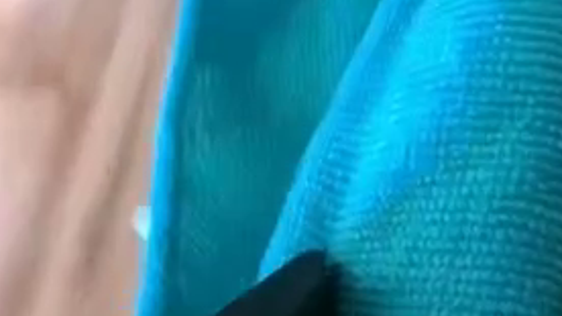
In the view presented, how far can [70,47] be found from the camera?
18.0 cm

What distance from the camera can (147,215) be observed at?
150 mm

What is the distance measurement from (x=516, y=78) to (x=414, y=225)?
0.029m

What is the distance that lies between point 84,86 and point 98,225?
0.038 m

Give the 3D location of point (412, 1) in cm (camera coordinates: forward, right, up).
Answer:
(12.6, 2.6, 3.0)

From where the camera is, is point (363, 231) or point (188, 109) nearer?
point (363, 231)

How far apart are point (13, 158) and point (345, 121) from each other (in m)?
0.091

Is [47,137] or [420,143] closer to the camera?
[420,143]

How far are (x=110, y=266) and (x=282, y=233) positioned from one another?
5.1cm

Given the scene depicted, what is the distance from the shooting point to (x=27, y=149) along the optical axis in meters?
0.170

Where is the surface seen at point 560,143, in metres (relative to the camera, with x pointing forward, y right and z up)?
(0.097, 0.044, 0.002)

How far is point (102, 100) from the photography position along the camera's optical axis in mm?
169

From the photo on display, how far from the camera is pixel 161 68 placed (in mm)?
167

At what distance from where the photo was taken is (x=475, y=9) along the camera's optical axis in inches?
4.30

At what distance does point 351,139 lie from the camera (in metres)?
0.117

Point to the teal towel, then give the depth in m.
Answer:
(469, 147), 0.101 m

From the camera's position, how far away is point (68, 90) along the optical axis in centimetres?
17.4

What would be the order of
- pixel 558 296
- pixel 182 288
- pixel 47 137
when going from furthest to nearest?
pixel 47 137 → pixel 182 288 → pixel 558 296
